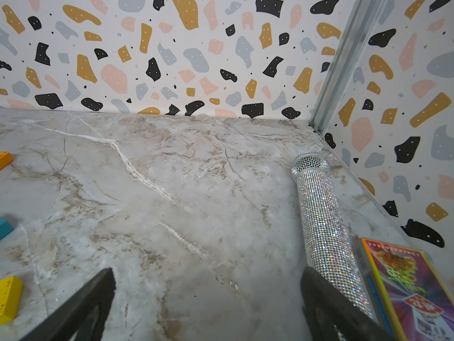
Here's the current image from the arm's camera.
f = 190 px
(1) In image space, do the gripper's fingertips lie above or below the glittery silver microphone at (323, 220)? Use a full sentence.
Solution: The gripper's fingertips appear below the glittery silver microphone at (323, 220) in the photo.
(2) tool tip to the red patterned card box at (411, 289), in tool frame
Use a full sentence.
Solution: To land the fingertips on the red patterned card box at (411, 289), translate the gripper 17.6 centimeters right, 7.3 centimeters down and 4.4 centimeters forward.
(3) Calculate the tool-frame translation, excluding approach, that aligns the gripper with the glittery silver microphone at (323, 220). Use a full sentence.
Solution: The sideways and vertical offset from the gripper's axis to the glittery silver microphone at (323, 220) is 11.9 centimeters right and 4.6 centimeters down.
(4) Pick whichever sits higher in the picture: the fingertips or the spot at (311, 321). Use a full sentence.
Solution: The fingertips are higher in the picture.
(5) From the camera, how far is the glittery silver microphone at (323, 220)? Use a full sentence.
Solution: The range from the camera to the glittery silver microphone at (323, 220) is 19.9 centimeters.
